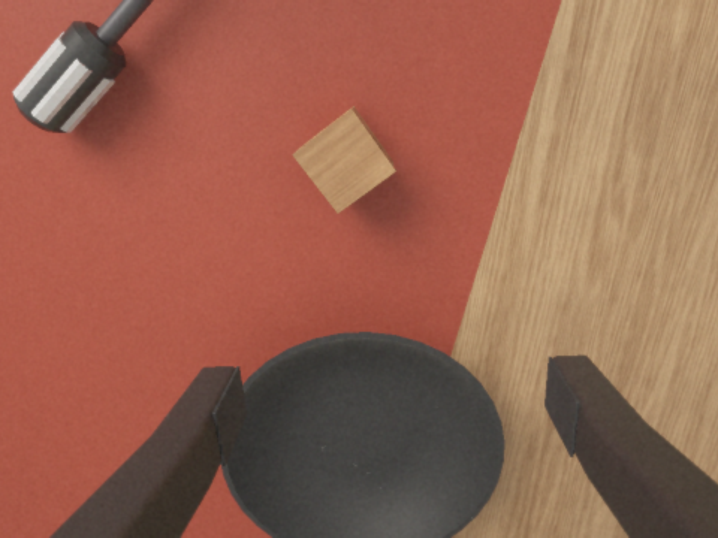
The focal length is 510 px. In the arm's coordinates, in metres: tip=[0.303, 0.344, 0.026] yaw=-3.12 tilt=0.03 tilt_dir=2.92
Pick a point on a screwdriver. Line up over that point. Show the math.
Screwdriver: pixel (77, 70)
Where the gripper would land: (382, 254)
Offset right in the image ≈ -0.110 m
Offset up in the image ≈ 0.084 m
Image right, in the arm's axes = (cos(yaw), sin(yaw)) = (cos(-3.12), sin(-3.12)) = (-1.000, -0.022)
Image up, in the arm's axes = (-sin(yaw), cos(yaw)) = (0.022, -1.000)
Move = offset right × image right + offset up × image up = -0.110 × (-1.000, -0.022) + 0.084 × (0.022, -1.000) = (0.112, -0.082) m
Target = tip + move = (0.303, 0.344) + (0.112, -0.082) = (0.415, 0.262) m
Length of the move = √(0.112² + (-0.082)²) = 0.139 m
Already lined up (within 0.02 m)? 0.139 ≥ 0.02, so no
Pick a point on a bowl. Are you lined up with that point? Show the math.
Bowl: pixel (365, 441)
Where the gripper would land: (382, 254)
Offset right in the image ≈ -0.012 m
Offset up in the image ≈ -0.103 m
Image right, in the arm's axes = (cos(yaw), sin(yaw)) = (cos(-3.12), sin(-3.12)) = (-1.000, -0.022)
Image up, in the arm's axes = (-sin(yaw), cos(yaw)) = (0.022, -1.000)
Move = offset right × image right + offset up × image up = -0.012 × (-1.000, -0.022) + (-0.103) × (0.022, -1.000) = (0.010, 0.103) m
Target = tip + move = (0.303, 0.344) + (0.010, 0.103) = (0.313, 0.447) m
Length of the move = √(0.010² + 0.103²) = 0.103 m
Lined up (within 0.02 m)? 0.103 ≥ 0.02, so no
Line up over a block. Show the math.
Block: pixel (344, 160)
Where the gripper would land: (382, 254)
Offset right in the image ≈ -0.014 m
Offset up in the image ≈ 0.048 m
Image right, in the arm's axes = (cos(yaw), sin(yaw)) = (cos(-3.12), sin(-3.12)) = (-1.000, -0.022)
Image up, in the arm's axes = (-sin(yaw), cos(yaw)) = (0.022, -1.000)
Move = offset right × image right + offset up × image up = -0.014 × (-1.000, -0.022) + 0.048 × (0.022, -1.000) = (0.015, -0.048) m
Target = tip + move = (0.303, 0.344) + (0.015, -0.048) = (0.318, 0.296) m
Length of the move = √(0.015² + (-0.048)²) = 0.050 m
Already lined up (within 0.02 m)? 0.050 ≥ 0.02, so no
